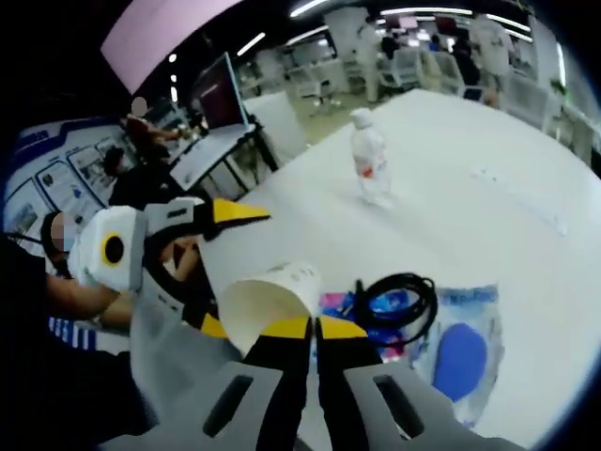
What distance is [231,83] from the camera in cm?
39.2

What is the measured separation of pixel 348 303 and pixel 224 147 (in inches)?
19.29

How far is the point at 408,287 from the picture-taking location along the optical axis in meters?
0.242

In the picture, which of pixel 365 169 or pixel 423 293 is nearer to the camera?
pixel 423 293

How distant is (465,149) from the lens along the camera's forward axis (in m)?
0.374

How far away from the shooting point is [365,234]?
334 millimetres

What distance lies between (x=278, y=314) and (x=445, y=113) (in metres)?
0.807

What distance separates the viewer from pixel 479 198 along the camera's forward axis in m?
0.284

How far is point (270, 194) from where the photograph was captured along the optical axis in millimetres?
505

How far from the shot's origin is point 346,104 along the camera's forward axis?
2713 millimetres

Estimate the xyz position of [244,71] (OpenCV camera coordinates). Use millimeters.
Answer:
(-1560, -3774, 3507)

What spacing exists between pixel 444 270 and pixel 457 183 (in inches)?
8.11

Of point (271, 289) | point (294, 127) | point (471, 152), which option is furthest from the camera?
point (294, 127)

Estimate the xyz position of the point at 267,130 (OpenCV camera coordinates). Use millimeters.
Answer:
(-401, -934, 1698)

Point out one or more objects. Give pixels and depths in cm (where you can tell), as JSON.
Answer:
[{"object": "small clear plastic bottle", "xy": [369, 159]}, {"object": "coiled black cable", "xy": [398, 297]}, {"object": "cup", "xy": [269, 301], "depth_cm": 12.0}, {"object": "blue-and-white plastic packet", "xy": [465, 352]}]

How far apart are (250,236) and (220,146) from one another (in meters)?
0.302

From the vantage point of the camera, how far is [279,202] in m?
0.472
